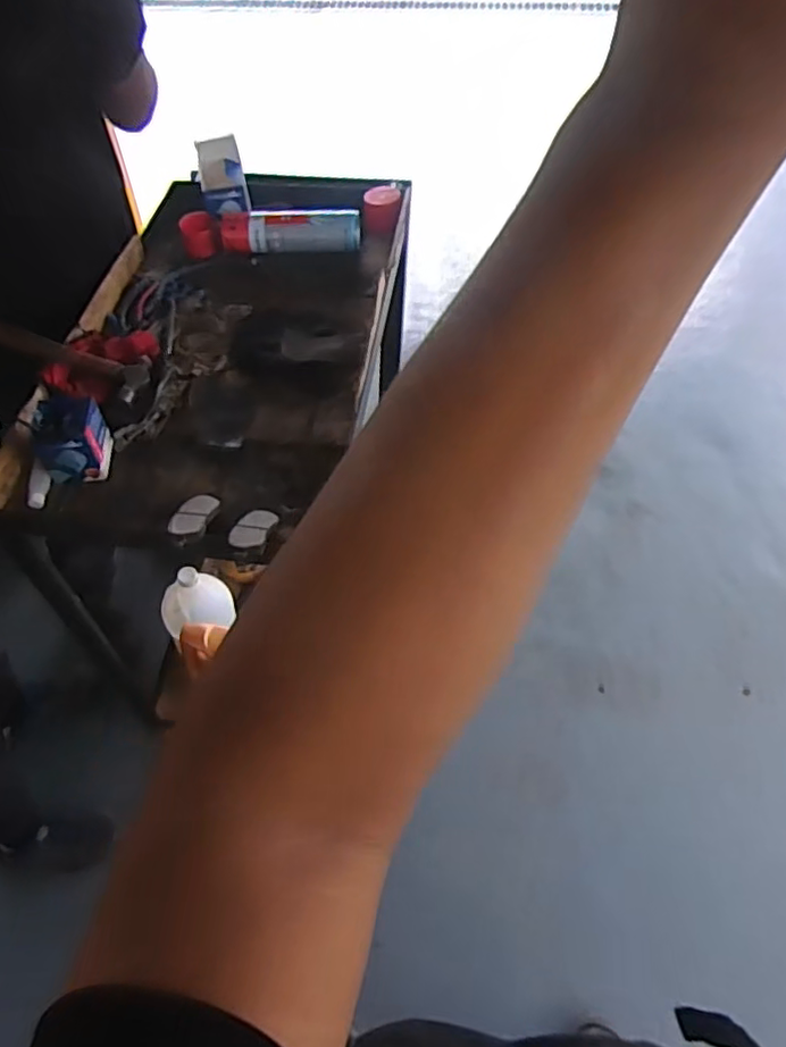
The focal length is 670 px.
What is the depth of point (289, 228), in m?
1.10
